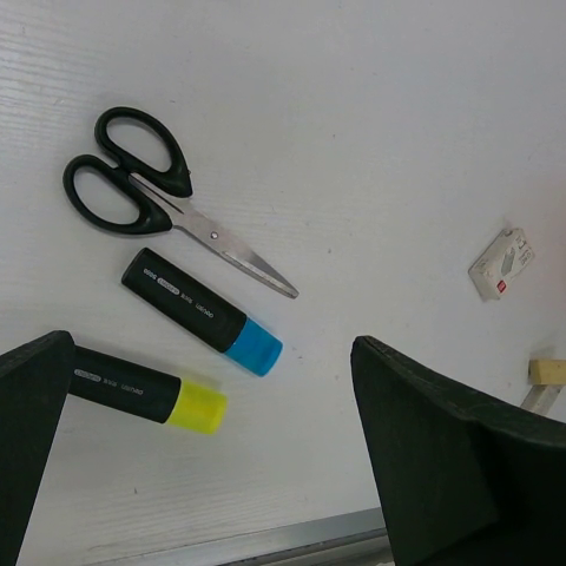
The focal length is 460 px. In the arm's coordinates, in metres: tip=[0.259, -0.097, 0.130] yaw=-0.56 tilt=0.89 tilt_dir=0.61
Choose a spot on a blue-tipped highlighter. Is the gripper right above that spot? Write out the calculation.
Blue-tipped highlighter: at (153, 277)
Going straight down, the gripper lands at: (122, 304)
Error right in the picture ≈ 0.014 m
Error up in the picture ≈ 0.015 m
Picture right, in the arm's axes = (cos(yaw), sin(yaw)) = (cos(-0.56), sin(-0.56)) = (0.847, -0.531)
Picture up, in the arm's axes = (-sin(yaw), cos(yaw)) = (0.531, 0.847)
Move = error right * picture right + error up * picture up = 0.014 * (0.847, -0.531) + 0.015 * (0.531, 0.847) = (0.020, 0.005) m
Goal = tip + move = (0.259, -0.097) + (0.020, 0.005) = (0.279, -0.092) m
Length of the move = sqrt(0.020^2 + 0.005^2) = 0.021 m
Lined up (within 0.02 m)? 0.021 >= 0.02, so no
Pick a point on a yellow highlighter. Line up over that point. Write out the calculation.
Yellow highlighter: at (143, 392)
Going straight down, the gripper lands at: (122, 304)
Error right in the picture ≈ 0.007 m
Error up in the picture ≈ -0.047 m
Picture right, in the arm's axes = (cos(yaw), sin(yaw)) = (cos(-0.56), sin(-0.56)) = (0.847, -0.531)
Picture up, in the arm's axes = (-sin(yaw), cos(yaw)) = (0.531, 0.847)
Move = error right * picture right + error up * picture up = 0.007 * (0.847, -0.531) + (-0.047) * (0.531, 0.847) = (-0.019, -0.044) m
Goal = tip + move = (0.259, -0.097) + (-0.019, -0.044) = (0.240, -0.141) m
Length of the move = sqrt((-0.019)^2 + (-0.044)^2) = 0.048 m
Lined up already (within 0.02 m)? 0.048 >= 0.02, so no
